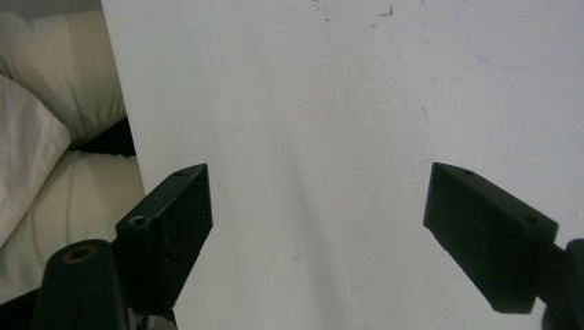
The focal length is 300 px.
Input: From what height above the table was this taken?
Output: ~23.7 cm
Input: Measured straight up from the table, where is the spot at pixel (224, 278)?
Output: ~0.0 cm
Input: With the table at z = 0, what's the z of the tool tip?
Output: ~12.5 cm
